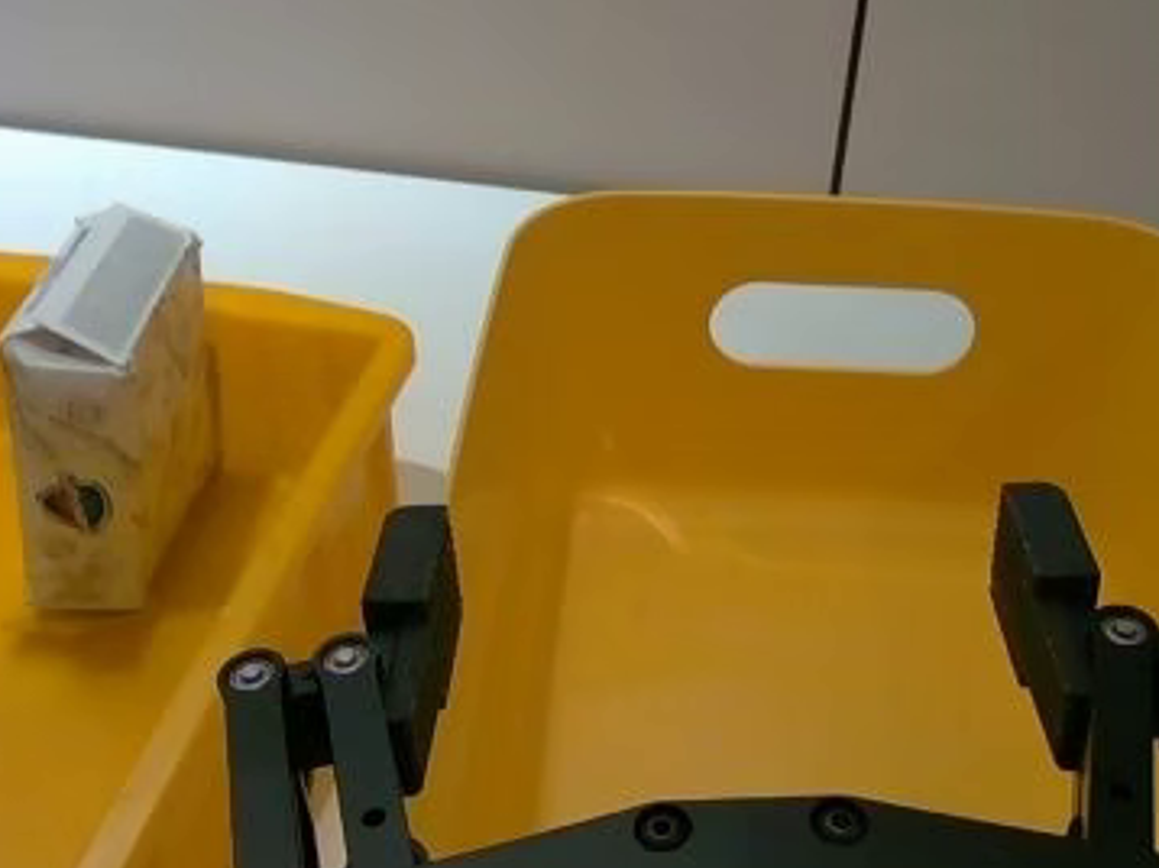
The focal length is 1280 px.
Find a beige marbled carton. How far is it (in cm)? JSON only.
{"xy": [114, 409], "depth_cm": 31.3}
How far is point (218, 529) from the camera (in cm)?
39.1
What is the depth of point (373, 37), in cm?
50.4
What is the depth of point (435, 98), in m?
0.517
